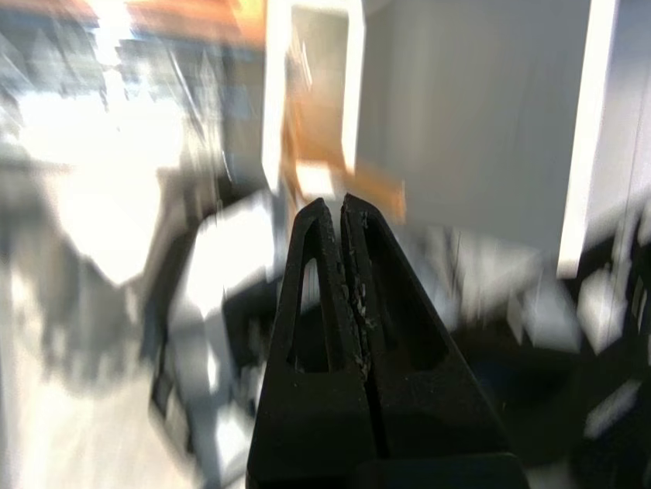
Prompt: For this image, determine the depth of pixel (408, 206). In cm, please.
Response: Roughly 38.9 cm from the viewpoint.

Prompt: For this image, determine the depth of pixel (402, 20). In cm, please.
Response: Roughly 37.9 cm from the viewpoint.

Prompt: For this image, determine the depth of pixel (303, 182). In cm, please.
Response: Roughly 43.8 cm from the viewpoint.

